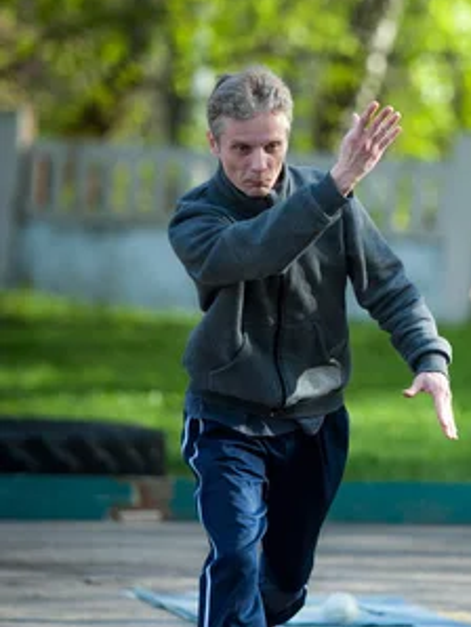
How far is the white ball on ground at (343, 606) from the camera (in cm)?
1642.2
